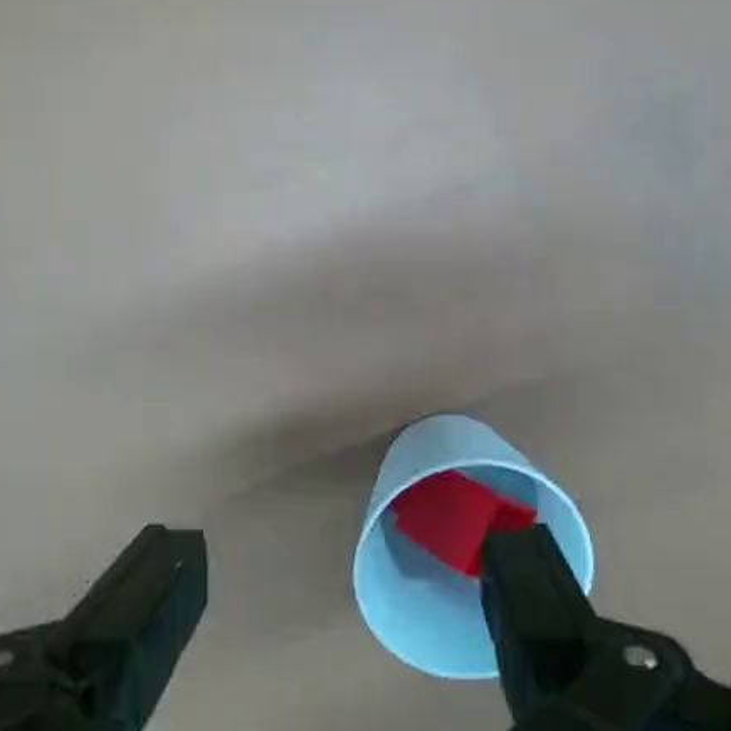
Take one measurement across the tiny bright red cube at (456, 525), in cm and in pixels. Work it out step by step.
Real size: about 3.1 cm
Edge pixels: (439, 560), (478, 481)
Size in the image = sqrt((478 - 439)^2 + (560 - 481)^2) = 88 px
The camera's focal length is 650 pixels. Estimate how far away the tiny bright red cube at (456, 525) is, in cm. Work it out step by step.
Depth = focal length * real size / size in the image = 650 * 3.1 / 88 = 22.9 cm
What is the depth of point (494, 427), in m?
0.284
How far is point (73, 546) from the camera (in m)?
0.285
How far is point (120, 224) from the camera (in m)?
0.263
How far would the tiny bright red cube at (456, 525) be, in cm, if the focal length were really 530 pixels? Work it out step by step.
Depth = focal length * real size / size in the image = 530 * 3.1 / 88 = 18.7 cm
